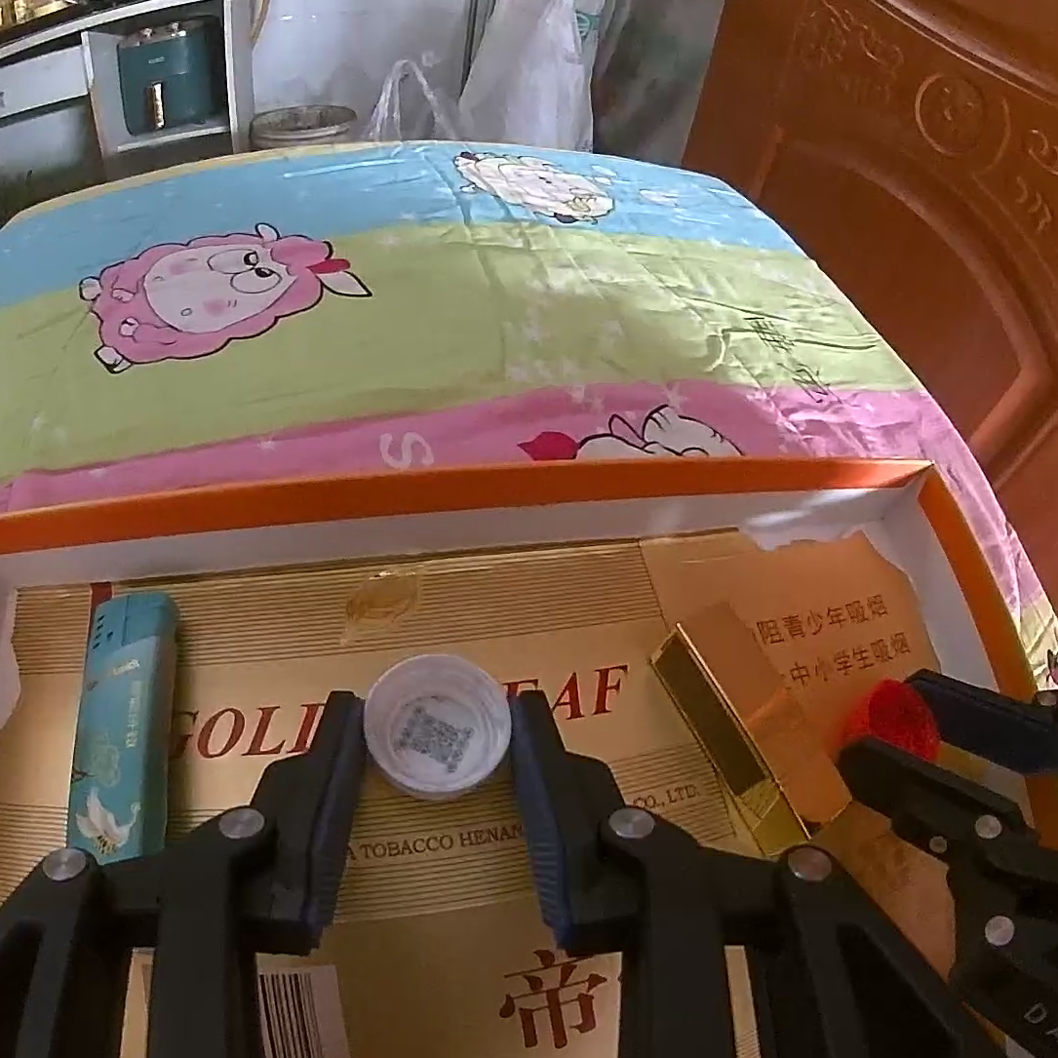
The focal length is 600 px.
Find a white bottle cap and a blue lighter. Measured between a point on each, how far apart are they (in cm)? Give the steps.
White bottle cap: at (439, 739), depth ≈ 11.9 cm
Blue lighter: at (124, 729), depth ≈ 11.0 cm
Offset in the image plane ≈ 6.7 cm
Depth offset = 11.9 − 11.0 = 0.9 cm
Distance = √(offset in the image plane² + depth offset²) = √(6.7² + 0.9²) = 6.8 cm
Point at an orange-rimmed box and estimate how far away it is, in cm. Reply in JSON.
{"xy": [410, 490], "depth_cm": 13.3}
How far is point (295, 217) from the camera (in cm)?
25.9
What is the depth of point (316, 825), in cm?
8.1
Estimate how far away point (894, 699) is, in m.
0.127
